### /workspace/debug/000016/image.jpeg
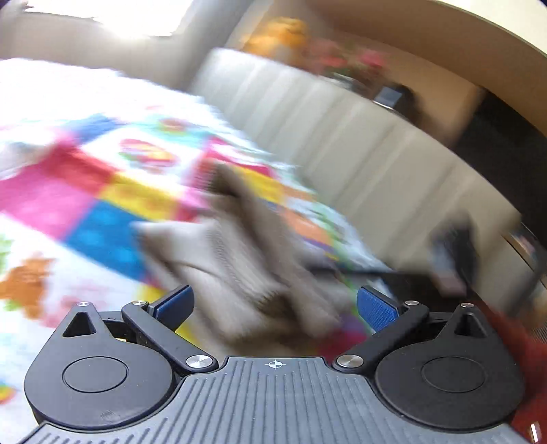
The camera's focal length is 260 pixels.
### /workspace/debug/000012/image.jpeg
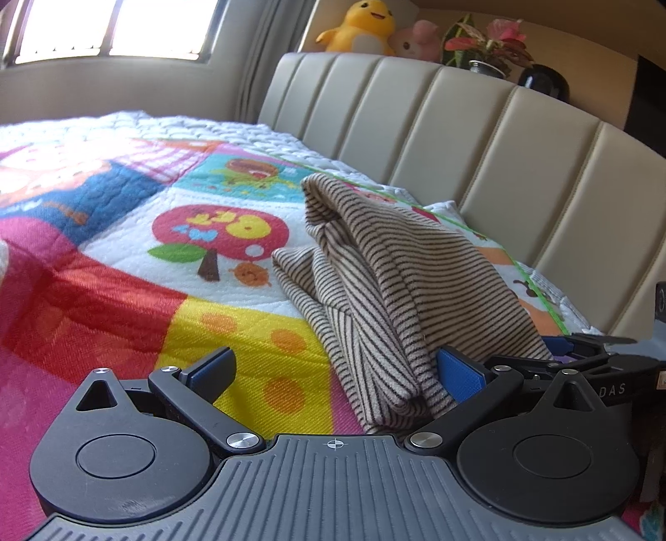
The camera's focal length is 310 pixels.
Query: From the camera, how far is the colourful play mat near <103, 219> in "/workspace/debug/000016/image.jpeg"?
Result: 23.6 centimeters
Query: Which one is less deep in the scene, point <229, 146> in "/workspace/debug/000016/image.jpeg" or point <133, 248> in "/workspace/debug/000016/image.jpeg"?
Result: Point <133, 248> in "/workspace/debug/000016/image.jpeg"
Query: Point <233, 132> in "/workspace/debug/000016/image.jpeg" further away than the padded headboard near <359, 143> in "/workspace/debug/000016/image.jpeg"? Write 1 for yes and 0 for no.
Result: 1
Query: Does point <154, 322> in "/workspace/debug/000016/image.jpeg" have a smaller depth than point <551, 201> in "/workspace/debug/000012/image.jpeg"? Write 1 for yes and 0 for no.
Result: 1
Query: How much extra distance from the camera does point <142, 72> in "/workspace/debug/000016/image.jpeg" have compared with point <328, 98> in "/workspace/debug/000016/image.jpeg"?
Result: 87.3 centimeters
